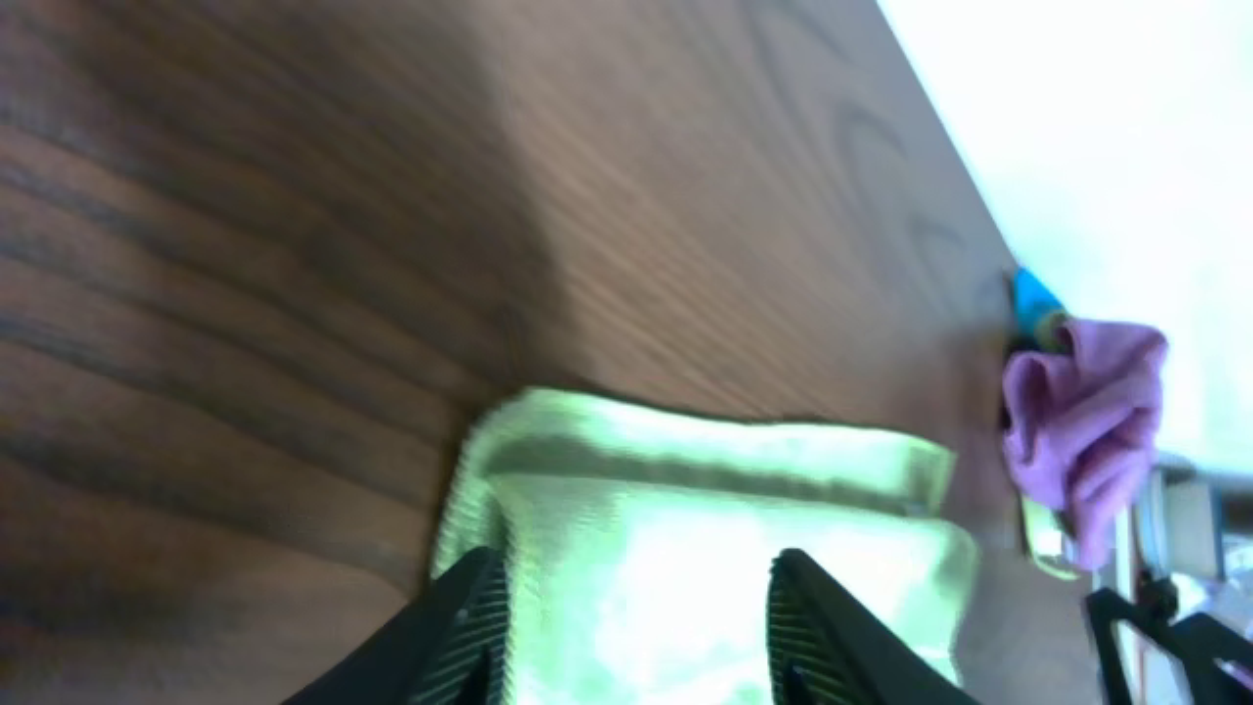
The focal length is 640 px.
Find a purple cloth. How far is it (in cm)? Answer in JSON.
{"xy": [1081, 394], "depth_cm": 48.5}
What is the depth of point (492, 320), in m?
0.156
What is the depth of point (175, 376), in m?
0.107
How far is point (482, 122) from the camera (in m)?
0.156
